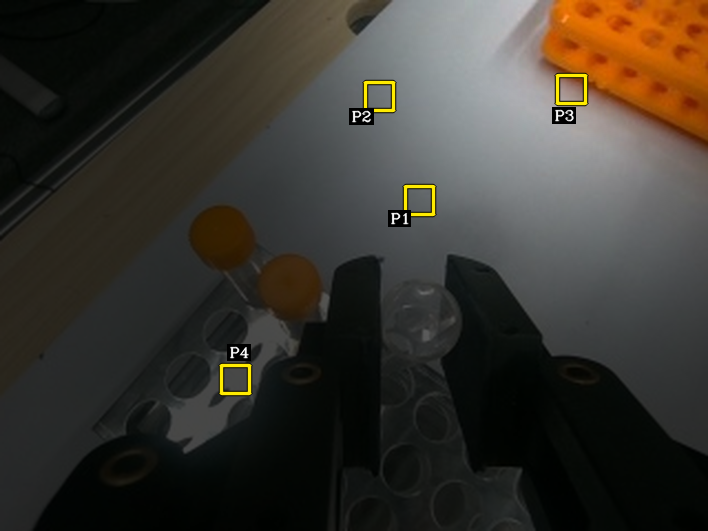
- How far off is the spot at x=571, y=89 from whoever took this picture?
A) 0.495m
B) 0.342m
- B
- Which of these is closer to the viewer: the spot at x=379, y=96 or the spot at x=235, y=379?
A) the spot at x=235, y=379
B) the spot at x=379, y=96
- A
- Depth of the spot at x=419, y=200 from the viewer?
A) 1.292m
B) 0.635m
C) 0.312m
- C
